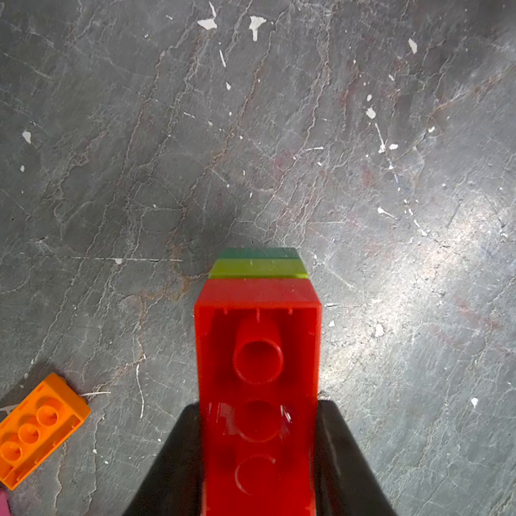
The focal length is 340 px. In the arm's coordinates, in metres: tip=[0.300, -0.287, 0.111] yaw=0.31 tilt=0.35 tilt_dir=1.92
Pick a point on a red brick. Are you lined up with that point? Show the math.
Red brick: at (258, 343)
Where the gripper would land: (259, 427)
Error right in the image ≈ 0.000 m
Error up in the image ≈ 0.027 m
Image right, in the arm's axes = (cos(yaw), sin(yaw)) = (cos(0.31), sin(0.31)) = (0.952, 0.305)
Image up, in the arm's axes = (-sin(yaw), cos(yaw)) = (-0.305, 0.952)
Move = error right × image right + error up × image up = 0.000 × (0.952, 0.305) + 0.027 × (-0.305, 0.952) = (-0.008, 0.026) m
New position = tip + move = (0.300, -0.287) + (-0.008, 0.026) = (0.292, -0.261) m
Length of the move = √((-0.008)² + 0.026²) = 0.027 m
Lined up (within 0.02 m)? 0.027 ≥ 0.02, so no
